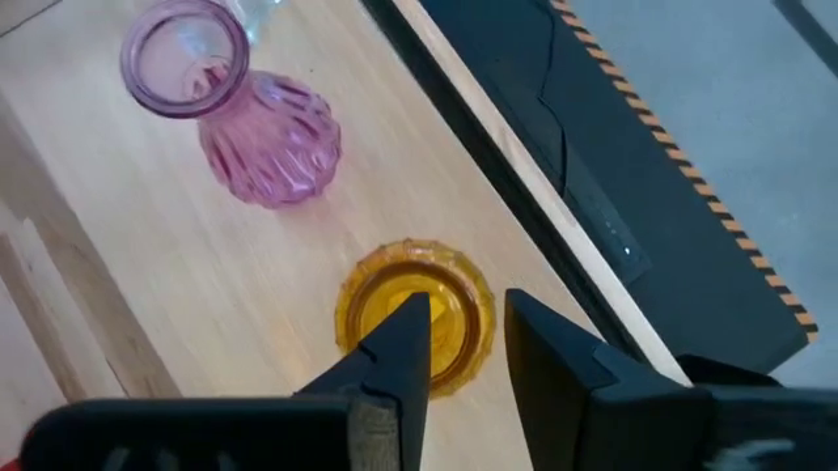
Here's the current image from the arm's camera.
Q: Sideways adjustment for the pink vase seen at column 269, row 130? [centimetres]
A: left by 7.2
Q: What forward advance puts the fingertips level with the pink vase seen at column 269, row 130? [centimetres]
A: 7.3
